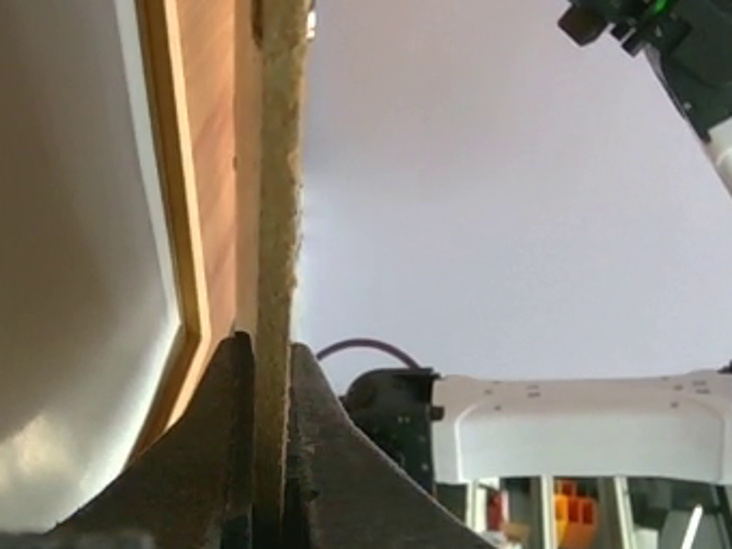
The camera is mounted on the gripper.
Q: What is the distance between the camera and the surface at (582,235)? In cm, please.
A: Roughly 91.0 cm.
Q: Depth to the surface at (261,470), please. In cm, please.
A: About 9.1 cm.
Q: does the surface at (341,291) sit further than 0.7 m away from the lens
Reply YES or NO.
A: YES
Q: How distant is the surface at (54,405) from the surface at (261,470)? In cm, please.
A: Somewhere around 29.2 cm.
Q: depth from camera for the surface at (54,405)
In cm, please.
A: Depth: 35.8 cm.
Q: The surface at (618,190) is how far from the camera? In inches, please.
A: 34.5 in or so.
